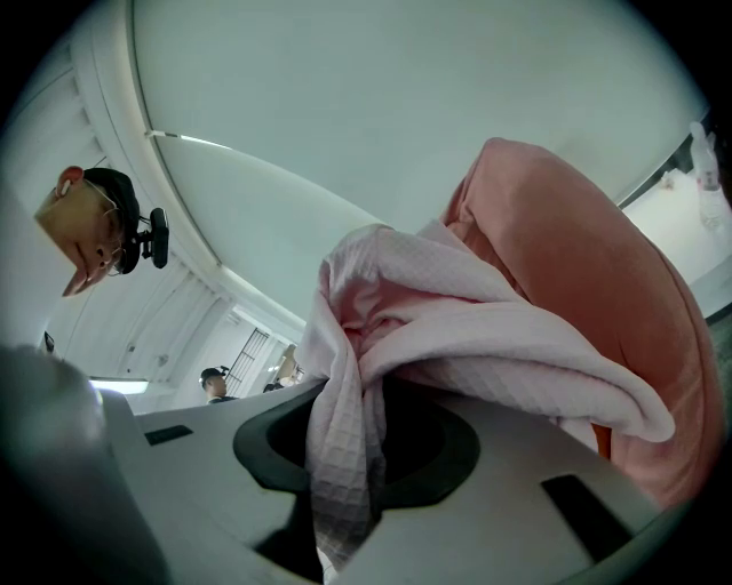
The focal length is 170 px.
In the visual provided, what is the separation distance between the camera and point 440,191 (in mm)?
364

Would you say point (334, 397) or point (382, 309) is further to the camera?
point (382, 309)

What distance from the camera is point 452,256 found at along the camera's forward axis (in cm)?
9.7

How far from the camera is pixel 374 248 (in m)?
0.104

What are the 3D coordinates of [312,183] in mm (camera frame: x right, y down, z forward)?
(-172, -355, 495)

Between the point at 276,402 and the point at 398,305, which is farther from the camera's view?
the point at 398,305

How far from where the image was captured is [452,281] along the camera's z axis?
0.314ft

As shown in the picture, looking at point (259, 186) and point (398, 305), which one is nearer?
point (398, 305)

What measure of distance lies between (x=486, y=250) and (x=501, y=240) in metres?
0.033

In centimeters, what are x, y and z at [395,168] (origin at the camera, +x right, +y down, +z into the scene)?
(7.2, -30.1, 36.4)

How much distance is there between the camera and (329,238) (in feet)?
2.305

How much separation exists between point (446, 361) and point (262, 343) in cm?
683.9

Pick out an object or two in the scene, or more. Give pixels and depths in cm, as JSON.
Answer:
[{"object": "cloth", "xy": [459, 330], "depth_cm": 8.1}]

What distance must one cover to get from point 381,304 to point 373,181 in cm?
43.0

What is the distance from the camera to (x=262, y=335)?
5.543 metres

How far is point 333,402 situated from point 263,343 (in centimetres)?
678.5

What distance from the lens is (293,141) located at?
0.382m

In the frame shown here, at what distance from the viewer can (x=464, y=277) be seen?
0.309 ft
